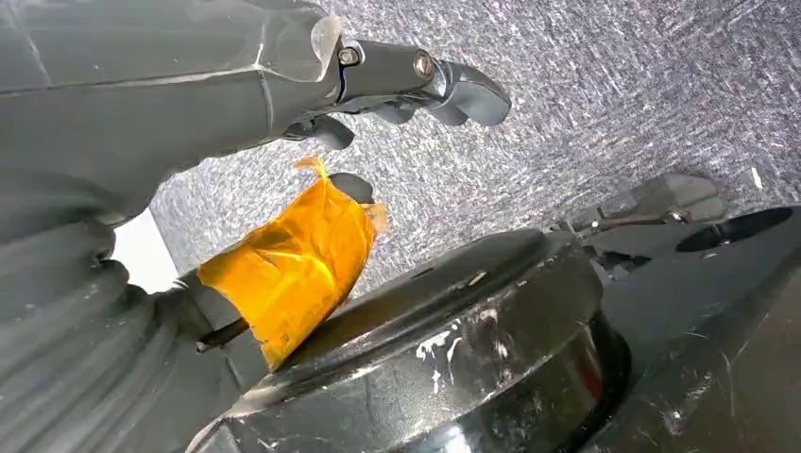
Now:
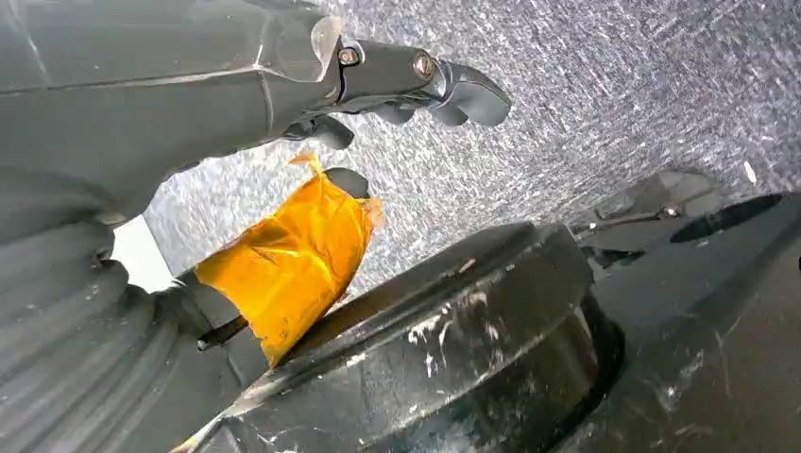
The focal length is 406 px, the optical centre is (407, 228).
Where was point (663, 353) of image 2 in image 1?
[670, 374]
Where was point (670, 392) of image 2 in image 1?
[675, 415]
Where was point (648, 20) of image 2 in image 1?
[664, 17]
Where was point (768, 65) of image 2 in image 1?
[783, 70]
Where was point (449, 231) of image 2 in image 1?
[449, 222]
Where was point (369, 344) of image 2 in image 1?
[376, 357]
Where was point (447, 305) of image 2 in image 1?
[457, 320]
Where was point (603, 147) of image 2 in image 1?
[609, 145]
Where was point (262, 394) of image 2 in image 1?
[263, 399]
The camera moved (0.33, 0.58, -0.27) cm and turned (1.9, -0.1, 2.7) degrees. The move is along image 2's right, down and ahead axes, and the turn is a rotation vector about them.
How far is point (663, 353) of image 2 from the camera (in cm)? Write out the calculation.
Match in image 1: (670, 374)
Lens distortion: small
Corrected for the turn = (670, 374) rotated by (-1.9, 0.1, -2.7) degrees = (681, 377)
Shift in y = 377 − 353 = 24 px
Pixels from centre = 377 − 228 = 149 px
Depth = (focal length × move down − pixels from centre × move ahead) ÷ shift = (406 × 0.58 − 149 × (-0.27)) ÷ 24 = (235.48 − (-40.23)) ÷ 24 = 275.71 ÷ 24 = 11.5 cm
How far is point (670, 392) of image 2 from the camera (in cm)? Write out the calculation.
Match in image 1: (675, 415)
Lens distortion: small
Corrected for the turn = (675, 415) rotated by (-1.9, 0.1, -2.7) degrees = (689, 419)
Shift in y = 419 − 392 = 27 px
Pixels from centre = 419 − 228 = 191 px
Depth = (focal length × move down − pixels from centre × move ahead) ÷ shift = (406 × 0.58 − 191 × (-0.27)) ÷ 27 = (235.48 − (-51.57)) ÷ 27 = 287.05 ÷ 27 = 10.6 cm
